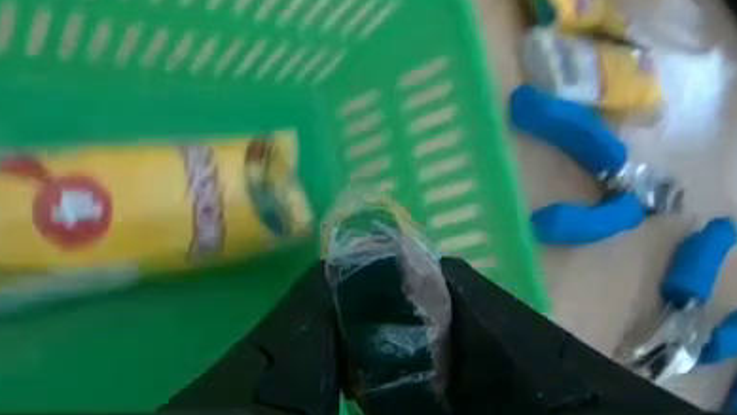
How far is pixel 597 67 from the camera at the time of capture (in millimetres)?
293

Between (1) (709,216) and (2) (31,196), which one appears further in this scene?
(1) (709,216)

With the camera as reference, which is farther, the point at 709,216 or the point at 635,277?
the point at 709,216

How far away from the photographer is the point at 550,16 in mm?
284

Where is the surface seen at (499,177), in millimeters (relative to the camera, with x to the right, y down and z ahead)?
(33, -8, 159)

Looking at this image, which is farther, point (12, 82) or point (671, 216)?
point (671, 216)

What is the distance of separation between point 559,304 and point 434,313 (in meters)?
0.188

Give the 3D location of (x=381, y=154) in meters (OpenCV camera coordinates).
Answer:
(0.004, -0.016, 0.181)

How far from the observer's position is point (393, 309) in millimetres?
83

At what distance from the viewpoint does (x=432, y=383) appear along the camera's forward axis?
0.272ft

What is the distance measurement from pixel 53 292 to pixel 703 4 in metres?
0.505

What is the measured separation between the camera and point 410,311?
0.083 m

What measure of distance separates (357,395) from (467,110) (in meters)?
0.100

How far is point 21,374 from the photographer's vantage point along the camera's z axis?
13.1cm

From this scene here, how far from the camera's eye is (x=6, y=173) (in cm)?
11.7

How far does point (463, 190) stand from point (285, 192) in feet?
0.154

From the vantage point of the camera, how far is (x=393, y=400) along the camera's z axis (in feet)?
0.270

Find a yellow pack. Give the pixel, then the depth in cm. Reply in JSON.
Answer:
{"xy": [93, 216], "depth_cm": 12.2}
